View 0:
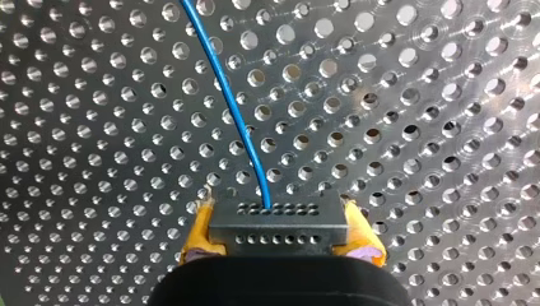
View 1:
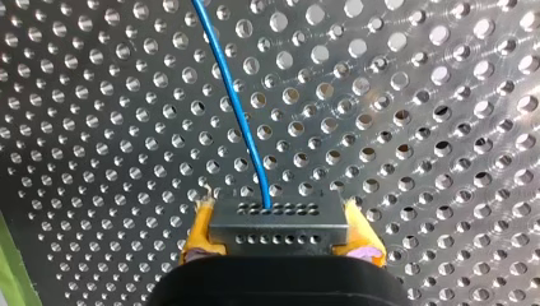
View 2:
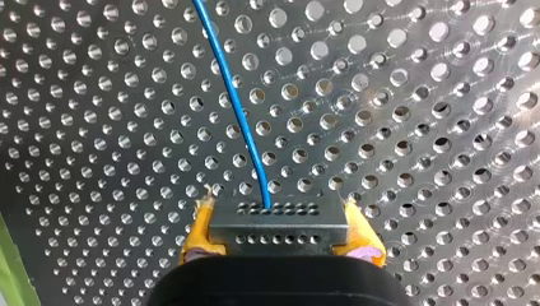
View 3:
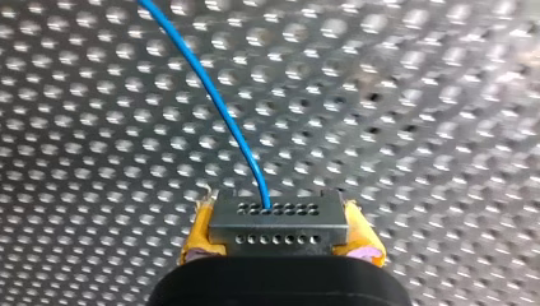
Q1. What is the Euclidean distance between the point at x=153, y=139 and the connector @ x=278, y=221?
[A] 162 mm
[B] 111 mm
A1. A

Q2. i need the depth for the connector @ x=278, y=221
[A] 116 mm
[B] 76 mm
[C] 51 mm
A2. A

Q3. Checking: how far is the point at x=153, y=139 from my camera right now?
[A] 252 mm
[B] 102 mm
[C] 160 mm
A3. A

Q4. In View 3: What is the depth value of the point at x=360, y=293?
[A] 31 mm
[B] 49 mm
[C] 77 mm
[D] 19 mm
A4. C

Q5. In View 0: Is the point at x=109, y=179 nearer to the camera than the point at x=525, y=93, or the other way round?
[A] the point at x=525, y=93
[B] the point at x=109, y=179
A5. A

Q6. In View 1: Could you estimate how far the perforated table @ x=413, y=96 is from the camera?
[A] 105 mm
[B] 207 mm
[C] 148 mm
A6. B

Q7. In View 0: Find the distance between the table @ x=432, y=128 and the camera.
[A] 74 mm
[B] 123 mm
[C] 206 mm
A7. C

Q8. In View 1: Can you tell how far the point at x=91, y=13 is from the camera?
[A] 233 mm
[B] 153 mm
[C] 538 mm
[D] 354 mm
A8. A

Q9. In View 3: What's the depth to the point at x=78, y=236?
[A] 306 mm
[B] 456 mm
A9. A

